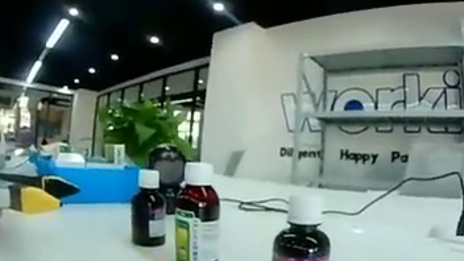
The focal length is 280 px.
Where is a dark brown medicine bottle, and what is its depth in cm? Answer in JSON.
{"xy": [197, 206], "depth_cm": 26.8}
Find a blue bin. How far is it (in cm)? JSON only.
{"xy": [103, 183], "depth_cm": 51.9}
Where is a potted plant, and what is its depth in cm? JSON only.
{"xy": [141, 124], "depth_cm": 83.6}
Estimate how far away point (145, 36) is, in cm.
406.2
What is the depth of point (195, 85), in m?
4.642
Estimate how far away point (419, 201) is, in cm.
77.3
